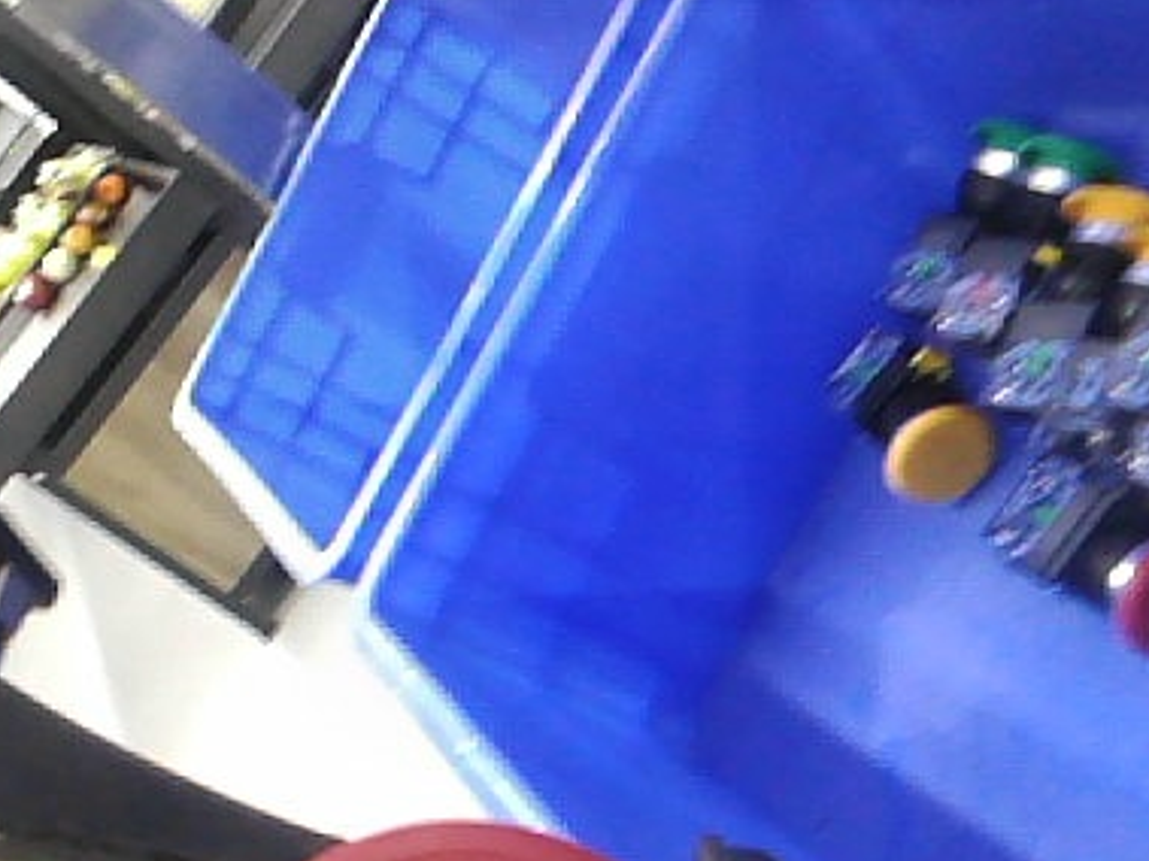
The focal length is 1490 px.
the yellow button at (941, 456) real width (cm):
3.8
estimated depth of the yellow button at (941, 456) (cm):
54.0
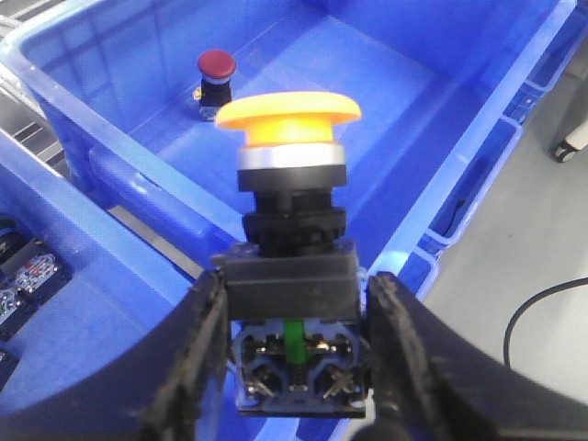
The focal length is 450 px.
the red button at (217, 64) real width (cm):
3.8
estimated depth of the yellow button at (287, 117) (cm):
10.9
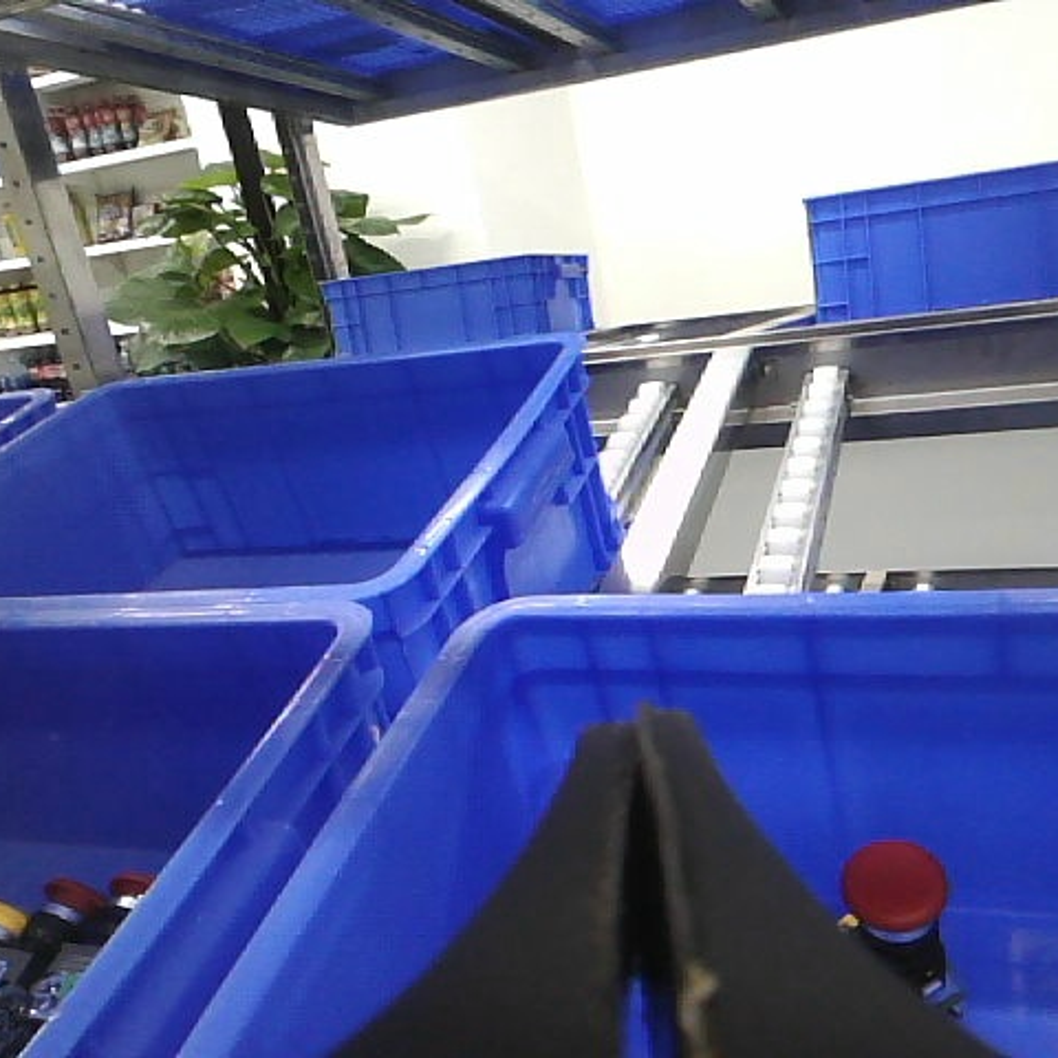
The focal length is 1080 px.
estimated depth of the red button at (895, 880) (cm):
40.1
